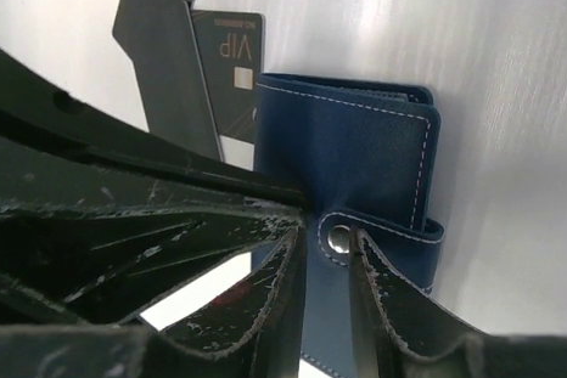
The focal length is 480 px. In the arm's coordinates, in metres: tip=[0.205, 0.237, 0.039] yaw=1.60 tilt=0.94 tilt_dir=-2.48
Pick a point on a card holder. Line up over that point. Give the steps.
Card holder: pixel (354, 141)
Where the gripper would land: (351, 231)
Error right in the image ~ 0.000 m
Error up in the image ~ 0.030 m
Image right, in the arm's axes = (cos(yaw), sin(yaw)) = (cos(1.60), sin(1.60)) = (-0.029, 1.000)
Image up, in the arm's axes = (-sin(yaw), cos(yaw)) = (-1.000, -0.029)
Move = error right * image right + error up * image up = 0.000 * (-0.029, 1.000) + 0.030 * (-1.000, -0.029) = (-0.030, -0.001) m
Target = tip + move = (0.205, 0.237) + (-0.030, -0.001) = (0.175, 0.236) m
Distance to move = sqrt((-0.030)**2 + (-0.001)**2) = 0.030 m
Lined up to begin with (within 0.02 m)? 0.030 >= 0.02, so no
